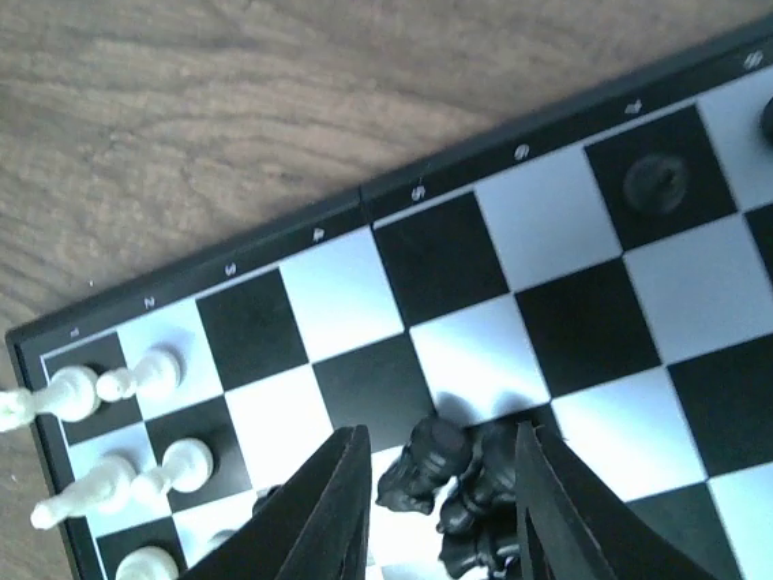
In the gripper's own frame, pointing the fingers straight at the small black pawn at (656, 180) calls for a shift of 5.7 centimetres right and 3.2 centimetres up.
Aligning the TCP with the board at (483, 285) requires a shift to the right.
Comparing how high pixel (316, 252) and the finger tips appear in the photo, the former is higher.
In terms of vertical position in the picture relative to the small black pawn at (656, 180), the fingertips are further down.
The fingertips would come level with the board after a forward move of 6.3 centimetres.
